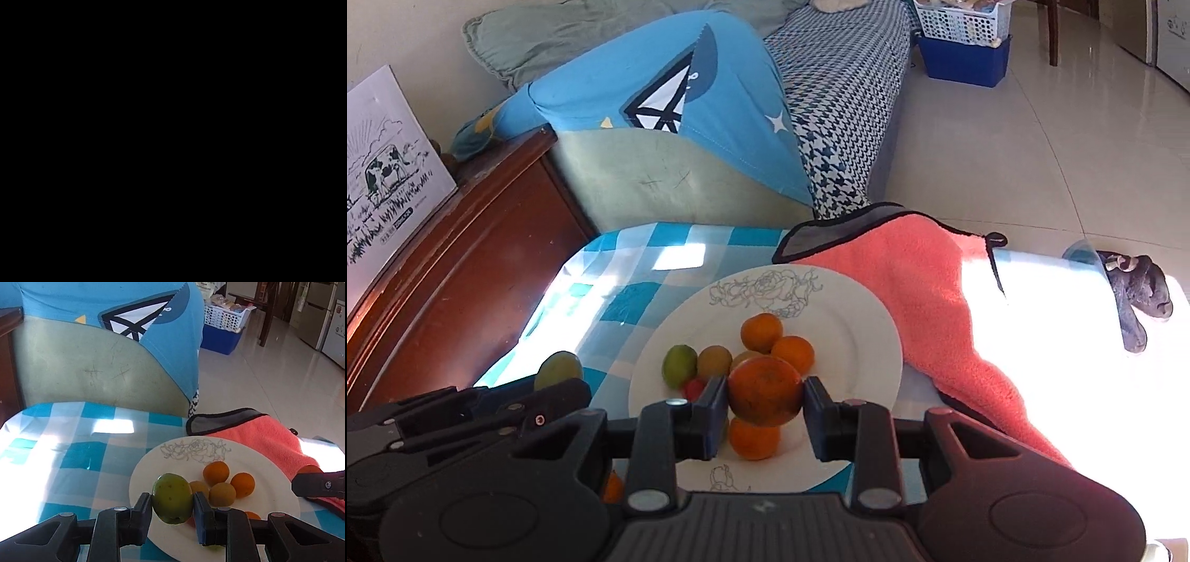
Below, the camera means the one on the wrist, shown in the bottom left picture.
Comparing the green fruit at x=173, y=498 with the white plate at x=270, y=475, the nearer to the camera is the green fruit.
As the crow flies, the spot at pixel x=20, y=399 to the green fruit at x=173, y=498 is thirty-nine centimetres.
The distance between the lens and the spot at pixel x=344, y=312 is two hundred nine centimetres.
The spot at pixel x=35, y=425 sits thirty-six centimetres from the camera.
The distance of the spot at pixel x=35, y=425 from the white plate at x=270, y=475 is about thirty-seven centimetres.
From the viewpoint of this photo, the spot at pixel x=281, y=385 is one hundred forty-seven centimetres away.
